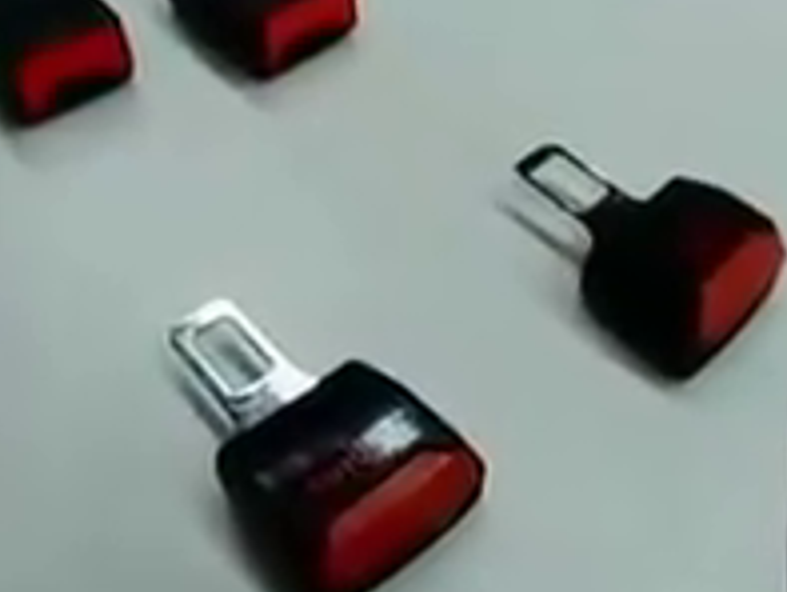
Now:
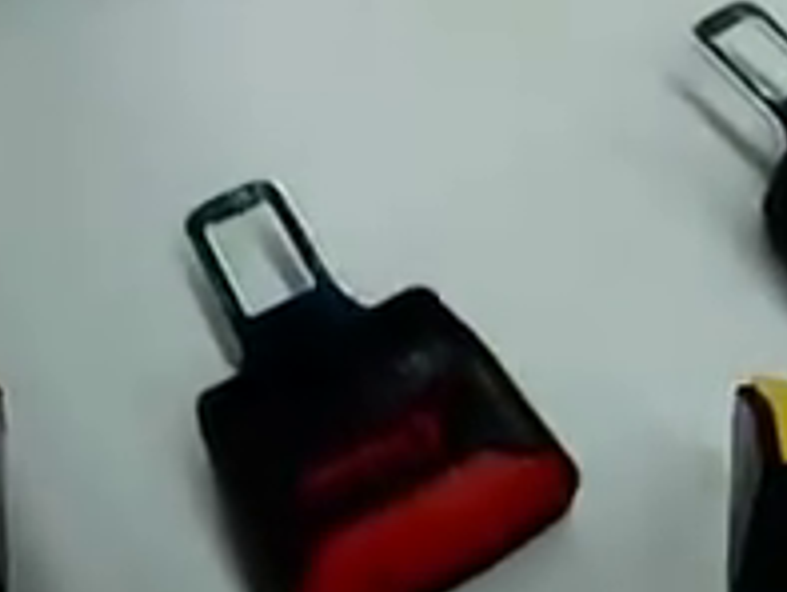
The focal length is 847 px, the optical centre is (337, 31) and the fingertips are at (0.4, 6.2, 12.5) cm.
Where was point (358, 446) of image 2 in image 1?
[339, 461]
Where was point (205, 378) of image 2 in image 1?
[213, 442]
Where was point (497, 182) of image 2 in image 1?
[383, 287]
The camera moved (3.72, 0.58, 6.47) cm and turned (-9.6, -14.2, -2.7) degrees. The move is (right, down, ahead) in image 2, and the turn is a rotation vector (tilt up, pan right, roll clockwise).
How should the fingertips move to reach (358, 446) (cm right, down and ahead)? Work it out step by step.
Match in image 1: (339, 461)
Lens distortion: significant, but it mostly cancels in the depth
Without the rotation = (339, 461) rotated by (9.6, 14.2, 2.7) degrees = (530, 308)
Shift in x = 530 − 358 = 172 px
Pixels from centre = 530 − 337 = 193 px
Depth = (focal length × move right − pixels from centre × move ahead) ÷ shift = (847 × 3.72 − 193 × 6.47) ÷ 172 = (3150.84 − 1248.71) ÷ 172 = 1902.13 ÷ 172 = 11.1 cm
Right of the camera ≈ 0.3 cm
Down from the camera ≈ 6.0 cm
From the fingertips = (right, down, depth) − fingertips = (0.3, 6.0, 11.1) − (0.4, 6.2, 12.5) = (-0.1, -0.2, -1.4) cm
Between the fingers? yes
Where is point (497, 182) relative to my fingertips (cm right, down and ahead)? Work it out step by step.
Match in image 1: (383, 287)
Lens distortion: small
Without the rotation = (383, 287) rotated by (9.6, 14.2, 2.7) degrees = (586, 152)
Shift in x = 586 − 497 = 89 px
Pixels from centre = 586 − 337 = 249 px
Depth = (focal length × move right − pixels from centre × move ahead) ÷ shift = (847 × 3.72 − 249 × 6.47) ÷ 89 = (3150.84 − 1611.03) ÷ 89 = 1539.81 ÷ 89 = 17.3 cm
Right of the camera = (x − centre x) × depth ÷ focal length = (497 − 337) × 17.3 ÷ 847 = 3.3 cm
Down from the camera = (y − centre y) × depth ÷ focal length = (182 − 31) × 17.3 ÷ 847 = 3.1 cm
From the fingertips = (right, down, depth) − fingertips = (3.3, 3.1, 17.3) − (0.4, 6.2, 12.5) = (2.9, -3.1, 4.8) cm
Between the fingers? no
